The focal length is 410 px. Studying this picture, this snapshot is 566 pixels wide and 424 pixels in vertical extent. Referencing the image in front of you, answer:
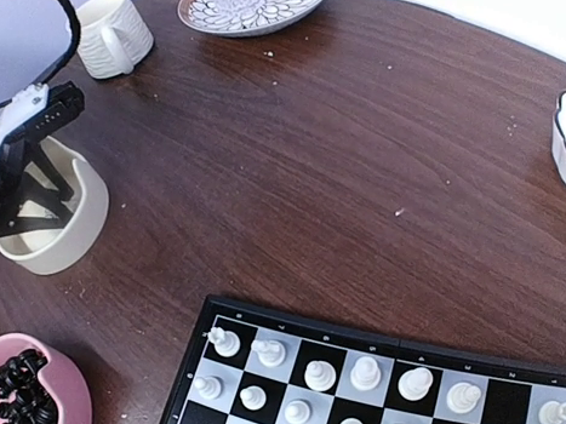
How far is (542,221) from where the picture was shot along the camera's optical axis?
0.289m

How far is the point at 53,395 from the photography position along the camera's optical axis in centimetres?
23.7

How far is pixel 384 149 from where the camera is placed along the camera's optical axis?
0.353 metres

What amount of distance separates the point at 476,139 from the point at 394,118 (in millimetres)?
80

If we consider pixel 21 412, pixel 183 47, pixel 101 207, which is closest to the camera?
pixel 21 412

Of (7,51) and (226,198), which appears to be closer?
(226,198)

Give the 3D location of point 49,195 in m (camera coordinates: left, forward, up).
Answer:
(0.207, 0.324, 0.016)

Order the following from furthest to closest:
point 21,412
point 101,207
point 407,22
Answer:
1. point 407,22
2. point 101,207
3. point 21,412

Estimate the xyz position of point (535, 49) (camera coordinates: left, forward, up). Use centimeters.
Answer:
(-29.4, 39.4, 19.4)

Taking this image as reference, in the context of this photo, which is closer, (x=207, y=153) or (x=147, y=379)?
(x=147, y=379)

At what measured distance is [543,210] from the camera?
293 millimetres

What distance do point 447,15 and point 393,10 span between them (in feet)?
0.228

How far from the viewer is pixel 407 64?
0.407m

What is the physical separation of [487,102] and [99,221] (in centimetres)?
39.2

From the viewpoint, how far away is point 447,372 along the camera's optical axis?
234 millimetres

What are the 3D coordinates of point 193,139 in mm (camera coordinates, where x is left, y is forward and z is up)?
(90, 403, 73)

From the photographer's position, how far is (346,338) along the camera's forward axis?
0.850ft

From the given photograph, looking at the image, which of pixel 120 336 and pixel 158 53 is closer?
pixel 120 336

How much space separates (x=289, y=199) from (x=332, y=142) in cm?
7.0

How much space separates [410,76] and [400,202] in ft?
0.512

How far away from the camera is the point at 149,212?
0.366m

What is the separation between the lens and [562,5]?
35.0cm

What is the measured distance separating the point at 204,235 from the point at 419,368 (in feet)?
0.661
